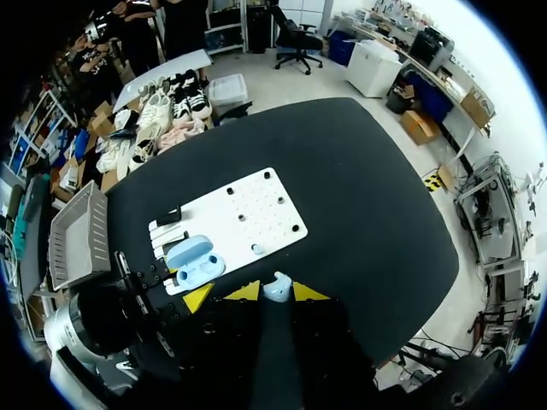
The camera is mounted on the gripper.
Operator: need distance the spot at pixel (204, 144) to the spot at pixel (191, 239)
Answer in cm. Round it.
Robot: around 34 cm
Operator: Which is nearer to the camera, would you say: the spot at pixel (191, 239) or the spot at pixel (379, 284)?
Robot: the spot at pixel (191, 239)
Operator: what's the real distance the spot at pixel (170, 145) to the spot at pixel (157, 196)
Answer in cm. Round it.
Robot: around 38 cm
Operator: What's the z-distance of the spot at pixel (157, 196) from the camera (cm)? Round it.
Robot: around 35 cm
Operator: Quick one: the spot at pixel (395, 161) nearer the lens than the spot at pixel (170, 145)? Reply YES or NO.
Robot: YES
Operator: Estimate how far from the lens the spot at pixel (144, 103) is. Answer in cm. Round it.
Robot: around 72 cm
